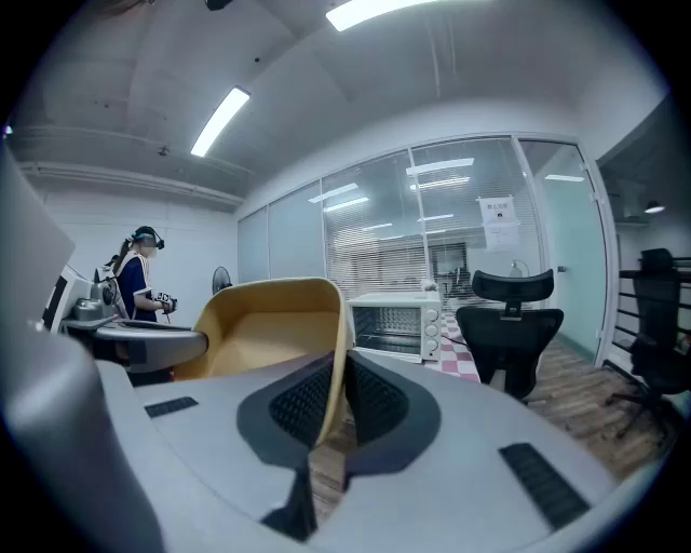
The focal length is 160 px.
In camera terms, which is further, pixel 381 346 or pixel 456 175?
pixel 456 175

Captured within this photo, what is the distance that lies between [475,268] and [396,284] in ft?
2.302

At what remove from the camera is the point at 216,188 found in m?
2.408

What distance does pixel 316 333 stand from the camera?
141mm

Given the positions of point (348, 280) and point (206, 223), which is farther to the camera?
point (206, 223)

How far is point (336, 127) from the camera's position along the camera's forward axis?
5.647 feet

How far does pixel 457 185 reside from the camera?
45.86 inches

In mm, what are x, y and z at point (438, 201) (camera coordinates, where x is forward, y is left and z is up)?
(1256, -805, 629)

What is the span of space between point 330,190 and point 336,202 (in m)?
0.187

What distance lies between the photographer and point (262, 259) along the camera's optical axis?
245.2 centimetres

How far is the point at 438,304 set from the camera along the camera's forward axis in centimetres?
56.0

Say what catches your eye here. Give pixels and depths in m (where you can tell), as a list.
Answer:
- person (134,284)
- microwave (394,325): 0.896 m

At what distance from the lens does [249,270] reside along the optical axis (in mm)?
2658

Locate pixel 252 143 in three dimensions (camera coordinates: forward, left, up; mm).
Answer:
(2026, 1565, 2135)

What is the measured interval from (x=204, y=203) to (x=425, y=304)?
3.826m

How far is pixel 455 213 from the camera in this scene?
1.197 m

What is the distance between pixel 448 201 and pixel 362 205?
0.833 metres

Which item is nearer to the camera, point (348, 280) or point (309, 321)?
point (309, 321)
